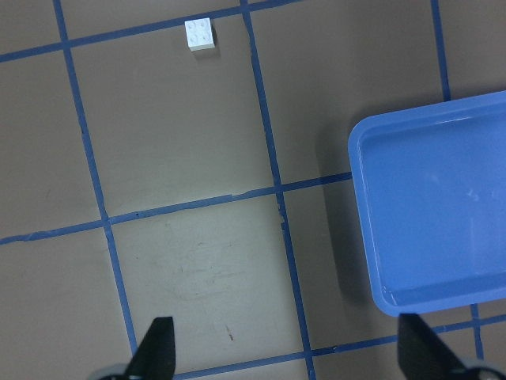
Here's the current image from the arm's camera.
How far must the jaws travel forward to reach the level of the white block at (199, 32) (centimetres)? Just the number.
31.9
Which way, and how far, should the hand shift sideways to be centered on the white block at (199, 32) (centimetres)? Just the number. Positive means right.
-8.4
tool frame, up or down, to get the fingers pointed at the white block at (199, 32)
up
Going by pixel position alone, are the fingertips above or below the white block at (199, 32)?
below
